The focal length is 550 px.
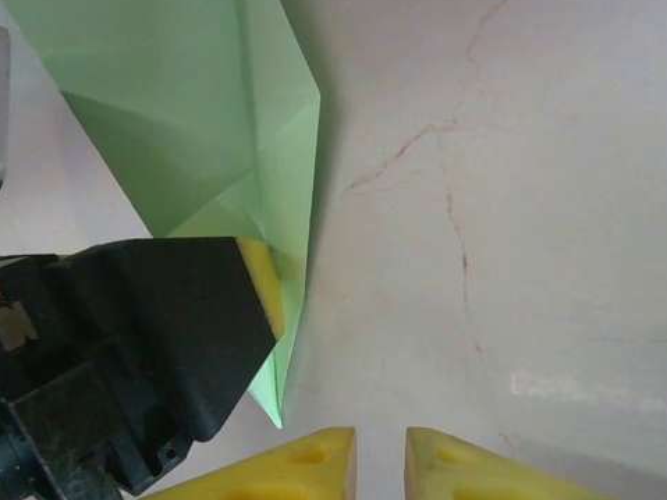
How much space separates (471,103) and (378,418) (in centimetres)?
10.6

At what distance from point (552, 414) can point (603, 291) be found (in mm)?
35

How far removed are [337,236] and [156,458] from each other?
8.2 cm

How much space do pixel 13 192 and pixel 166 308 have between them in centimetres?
39.9

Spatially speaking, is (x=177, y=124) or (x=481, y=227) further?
(x=177, y=124)

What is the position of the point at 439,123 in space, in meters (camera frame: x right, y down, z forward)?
(0.027, -0.032, 0.136)

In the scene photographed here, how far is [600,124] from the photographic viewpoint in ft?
0.350

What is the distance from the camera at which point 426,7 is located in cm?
13.1

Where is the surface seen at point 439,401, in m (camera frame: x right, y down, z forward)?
(0.031, 0.044, 0.157)

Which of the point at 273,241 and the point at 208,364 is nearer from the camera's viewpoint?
the point at 208,364

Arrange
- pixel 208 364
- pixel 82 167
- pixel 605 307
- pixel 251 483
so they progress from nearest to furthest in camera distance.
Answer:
pixel 251 483 < pixel 605 307 < pixel 208 364 < pixel 82 167

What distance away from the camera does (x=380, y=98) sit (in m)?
0.149

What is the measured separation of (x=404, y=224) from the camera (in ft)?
0.500

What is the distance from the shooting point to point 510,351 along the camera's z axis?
0.135 meters

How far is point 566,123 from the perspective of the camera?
0.112m

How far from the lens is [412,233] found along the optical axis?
151 mm

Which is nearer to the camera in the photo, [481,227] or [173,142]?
[481,227]

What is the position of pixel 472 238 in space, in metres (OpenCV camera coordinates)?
(0.035, -0.003, 0.136)

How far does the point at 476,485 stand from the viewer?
0.227 ft

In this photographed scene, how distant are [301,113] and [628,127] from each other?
0.100 m

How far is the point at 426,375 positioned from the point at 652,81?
9.7cm

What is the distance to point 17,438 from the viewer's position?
0.132 meters

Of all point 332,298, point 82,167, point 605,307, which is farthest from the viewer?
point 82,167
